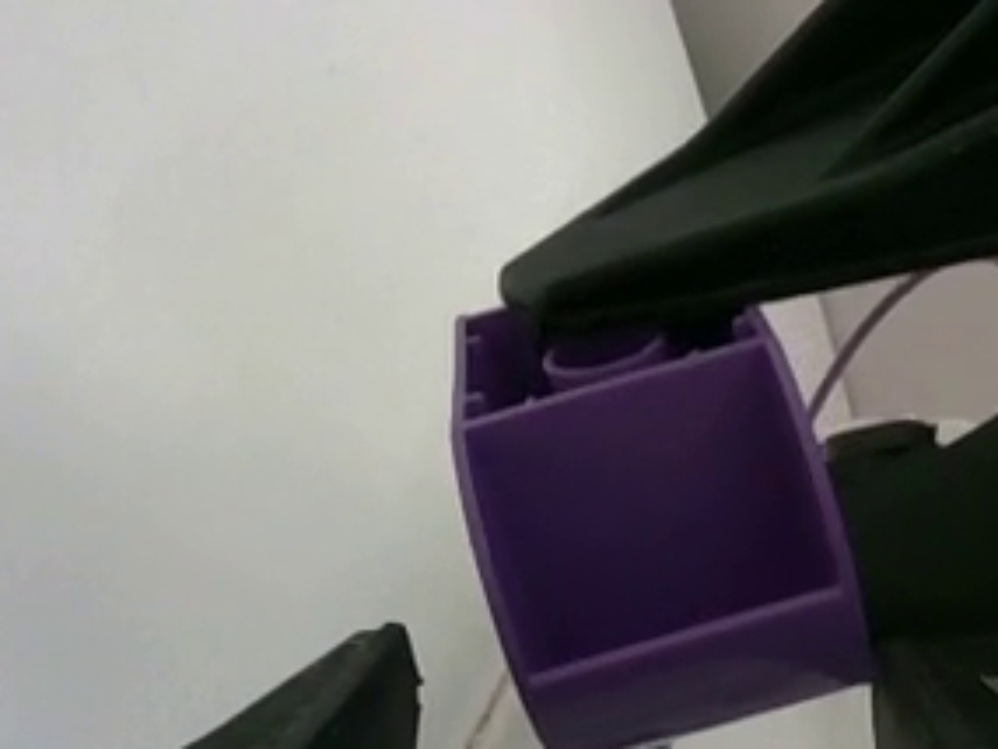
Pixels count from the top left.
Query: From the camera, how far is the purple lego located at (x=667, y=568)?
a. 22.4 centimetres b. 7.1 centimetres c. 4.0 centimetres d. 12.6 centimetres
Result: d
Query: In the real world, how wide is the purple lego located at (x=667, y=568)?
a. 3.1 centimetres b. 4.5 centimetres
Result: a
